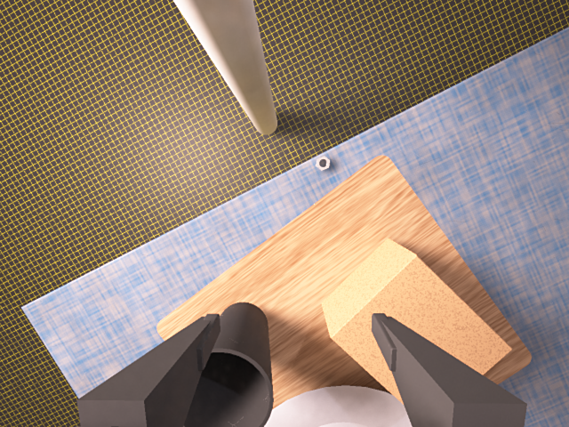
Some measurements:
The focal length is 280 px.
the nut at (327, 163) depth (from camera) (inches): 11.5
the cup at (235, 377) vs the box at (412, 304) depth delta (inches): 1.5
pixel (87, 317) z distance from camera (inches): 12.7
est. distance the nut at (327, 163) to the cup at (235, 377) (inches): 9.2
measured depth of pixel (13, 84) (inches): 44.3
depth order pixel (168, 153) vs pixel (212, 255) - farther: pixel (168, 153)
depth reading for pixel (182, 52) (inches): 43.3
